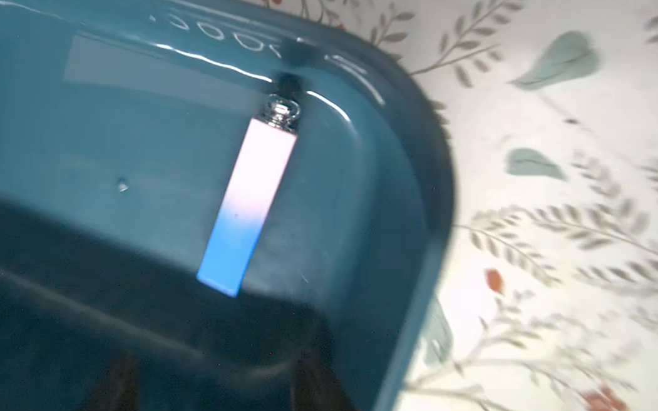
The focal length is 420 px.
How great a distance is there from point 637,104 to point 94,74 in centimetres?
22.8

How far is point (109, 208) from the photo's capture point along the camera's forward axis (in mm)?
188

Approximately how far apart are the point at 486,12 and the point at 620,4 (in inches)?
1.86

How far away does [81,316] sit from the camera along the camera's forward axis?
7.79 inches

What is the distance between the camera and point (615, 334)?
21.8 cm

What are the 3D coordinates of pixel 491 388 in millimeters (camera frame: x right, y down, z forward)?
(66, 72, 222)

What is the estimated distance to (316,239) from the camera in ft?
0.643

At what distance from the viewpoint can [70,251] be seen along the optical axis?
19.2cm

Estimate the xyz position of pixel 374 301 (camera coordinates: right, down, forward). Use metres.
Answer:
(0.014, 0.033, 0.174)

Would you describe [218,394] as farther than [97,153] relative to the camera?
Yes

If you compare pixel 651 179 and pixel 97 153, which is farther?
pixel 651 179

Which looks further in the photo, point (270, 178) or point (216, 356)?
point (216, 356)

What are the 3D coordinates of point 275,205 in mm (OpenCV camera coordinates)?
(-25, 0, 191)

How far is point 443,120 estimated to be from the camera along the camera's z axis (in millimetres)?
195

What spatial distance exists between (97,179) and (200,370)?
0.323ft

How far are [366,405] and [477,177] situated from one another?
3.90 inches

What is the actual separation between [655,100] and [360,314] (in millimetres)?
139

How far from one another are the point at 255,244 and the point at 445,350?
0.320 ft

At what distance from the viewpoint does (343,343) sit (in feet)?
0.640

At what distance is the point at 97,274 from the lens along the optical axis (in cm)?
19.5

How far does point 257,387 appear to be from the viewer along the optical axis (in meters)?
0.208
